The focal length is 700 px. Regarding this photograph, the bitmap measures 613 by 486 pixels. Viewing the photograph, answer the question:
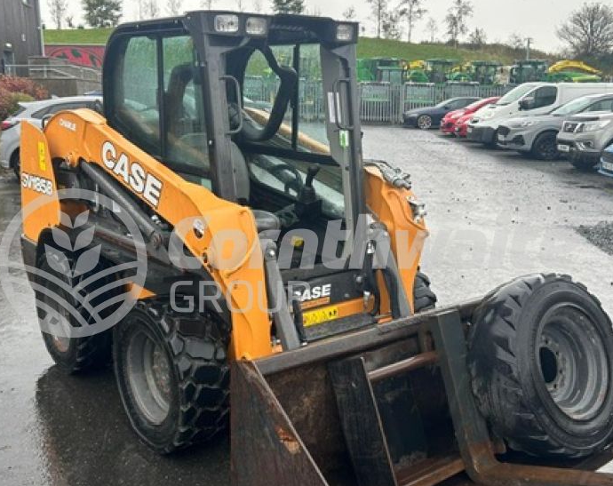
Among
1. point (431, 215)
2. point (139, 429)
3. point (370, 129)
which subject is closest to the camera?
point (139, 429)

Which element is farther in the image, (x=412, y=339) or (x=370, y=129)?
(x=370, y=129)

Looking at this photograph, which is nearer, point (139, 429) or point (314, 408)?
point (314, 408)

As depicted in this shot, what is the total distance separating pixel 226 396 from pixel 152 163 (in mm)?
1455

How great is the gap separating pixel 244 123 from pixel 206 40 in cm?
100

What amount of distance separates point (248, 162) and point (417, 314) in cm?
177

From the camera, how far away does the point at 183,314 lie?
13.3 feet

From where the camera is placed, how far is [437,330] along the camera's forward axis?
367 centimetres

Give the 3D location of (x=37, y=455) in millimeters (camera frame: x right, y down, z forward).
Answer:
(-1662, 1312, 4271)

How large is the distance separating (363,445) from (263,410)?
59 centimetres

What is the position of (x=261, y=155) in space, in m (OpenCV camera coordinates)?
(-0.31, -0.60, 4.90)

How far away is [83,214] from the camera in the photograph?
5237 mm

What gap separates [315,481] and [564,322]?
1766 mm

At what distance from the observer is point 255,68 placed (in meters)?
4.72

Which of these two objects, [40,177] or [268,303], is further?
[40,177]

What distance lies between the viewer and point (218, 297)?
387 centimetres

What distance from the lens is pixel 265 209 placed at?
16.0 feet

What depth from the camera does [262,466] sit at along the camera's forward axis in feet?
9.86

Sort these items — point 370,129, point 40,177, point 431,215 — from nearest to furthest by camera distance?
1. point 40,177
2. point 431,215
3. point 370,129

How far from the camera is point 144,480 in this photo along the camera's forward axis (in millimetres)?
3968

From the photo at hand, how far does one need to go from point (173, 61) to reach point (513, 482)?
120 inches

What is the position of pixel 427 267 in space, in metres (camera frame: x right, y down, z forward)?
(1.48, 0.31, 8.61)

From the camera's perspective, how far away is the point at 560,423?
135 inches
